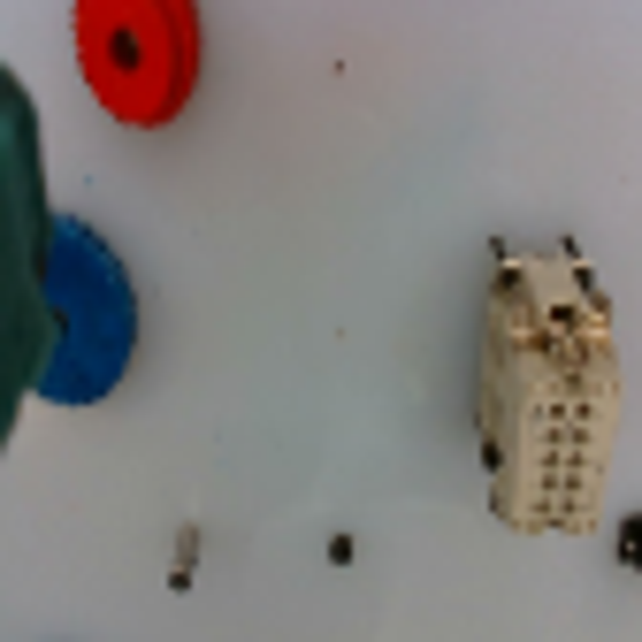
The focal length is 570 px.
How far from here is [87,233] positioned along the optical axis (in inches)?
10.59

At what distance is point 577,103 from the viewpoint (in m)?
0.21

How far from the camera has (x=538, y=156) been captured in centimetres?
21.9

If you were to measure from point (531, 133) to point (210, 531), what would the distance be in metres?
0.27

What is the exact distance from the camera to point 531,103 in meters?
0.21

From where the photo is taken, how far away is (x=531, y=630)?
0.30m

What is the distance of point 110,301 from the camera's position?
0.28 metres

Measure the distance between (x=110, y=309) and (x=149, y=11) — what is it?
0.471 ft

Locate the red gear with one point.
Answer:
(141, 57)

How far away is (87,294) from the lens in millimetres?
278

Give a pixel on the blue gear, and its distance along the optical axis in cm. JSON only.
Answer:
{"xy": [80, 317], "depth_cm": 28.2}

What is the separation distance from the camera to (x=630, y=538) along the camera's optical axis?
25.5 cm

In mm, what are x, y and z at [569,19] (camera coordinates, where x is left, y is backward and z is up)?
(-97, -200, 120)

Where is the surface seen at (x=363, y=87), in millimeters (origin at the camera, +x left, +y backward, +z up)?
(-16, -224, 97)
